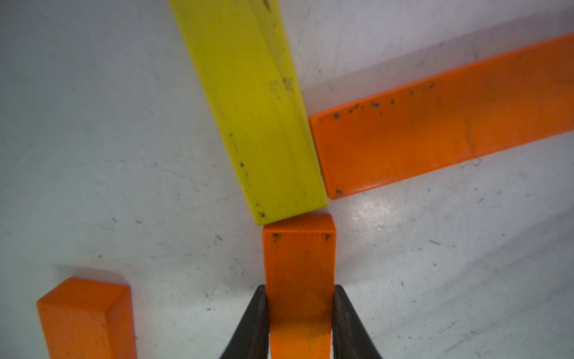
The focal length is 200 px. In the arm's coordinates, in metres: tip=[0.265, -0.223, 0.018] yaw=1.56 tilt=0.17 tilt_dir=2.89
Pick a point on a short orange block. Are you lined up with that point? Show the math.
Short orange block: at (300, 264)
Spot straight below the gripper: (297, 294)
Gap right in the image ≈ 0.001 m
Gap up in the image ≈ 0.024 m
Image right, in the arm's axes = (cos(yaw), sin(yaw)) = (cos(1.56), sin(1.56)) = (0.011, 1.000)
Image up, in the arm's axes = (-sin(yaw), cos(yaw)) = (-1.000, 0.011)
Move = gap right · image right + gap up · image up = 0.001 · (0.011, 1.000) + 0.024 · (-1.000, 0.011) = (-0.024, 0.001) m
Target = tip + move = (0.265, -0.223) + (-0.024, 0.001) = (0.241, -0.222) m
Distance to move = √((-0.024)² + 0.001²) = 0.024 m
Lined up (within 0.02 m)? 0.024 ≥ 0.02, so no
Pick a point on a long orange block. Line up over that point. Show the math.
Long orange block: at (435, 124)
Spot straight below the gripper: (297, 294)
Gap right in the image ≈ 0.043 m
Gap up in the image ≈ 0.073 m
Image right, in the arm's axes = (cos(yaw), sin(yaw)) = (cos(1.56), sin(1.56)) = (0.011, 1.000)
Image up, in the arm's axes = (-sin(yaw), cos(yaw)) = (-1.000, 0.011)
Move = gap right · image right + gap up · image up = 0.043 · (0.011, 1.000) + 0.073 · (-1.000, 0.011) = (-0.073, 0.044) m
Target = tip + move = (0.265, -0.223) + (-0.073, 0.044) = (0.192, -0.179) m
Distance to move = √((-0.073)² + 0.044²) = 0.085 m
Already lined up (within 0.02 m)? 0.085 ≥ 0.02, so no
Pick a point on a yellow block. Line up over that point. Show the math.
Yellow block: at (258, 118)
Spot straight below the gripper: (297, 294)
Gap right in the image ≈ -0.012 m
Gap up in the image ≈ 0.076 m
Image right, in the arm's axes = (cos(yaw), sin(yaw)) = (cos(1.56), sin(1.56)) = (0.011, 1.000)
Image up, in the arm's axes = (-sin(yaw), cos(yaw)) = (-1.000, 0.011)
Move = gap right · image right + gap up · image up = -0.012 · (0.011, 1.000) + 0.076 · (-1.000, 0.011) = (-0.076, -0.011) m
Target = tip + move = (0.265, -0.223) + (-0.076, -0.011) = (0.189, -0.234) m
Distance to move = √((-0.076)² + (-0.011)²) = 0.077 m
Already lined up (within 0.02 m)? 0.077 ≥ 0.02, so no
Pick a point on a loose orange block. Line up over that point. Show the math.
Loose orange block: at (87, 320)
Spot straight below the gripper: (297, 294)
Gap right in the image ≈ -0.092 m
Gap up in the image ≈ -0.004 m
Image right, in the arm's axes = (cos(yaw), sin(yaw)) = (cos(1.56), sin(1.56)) = (0.011, 1.000)
Image up, in the arm's axes = (-sin(yaw), cos(yaw)) = (-1.000, 0.011)
Move = gap right · image right + gap up · image up = -0.092 · (0.011, 1.000) + (-0.004) · (-1.000, 0.011) = (0.003, -0.092) m
Target = tip + move = (0.265, -0.223) + (0.003, -0.092) = (0.268, -0.315) m
Distance to move = √(0.003² + (-0.092)²) = 0.092 m
Already lined up (within 0.02 m)? 0.092 ≥ 0.02, so no
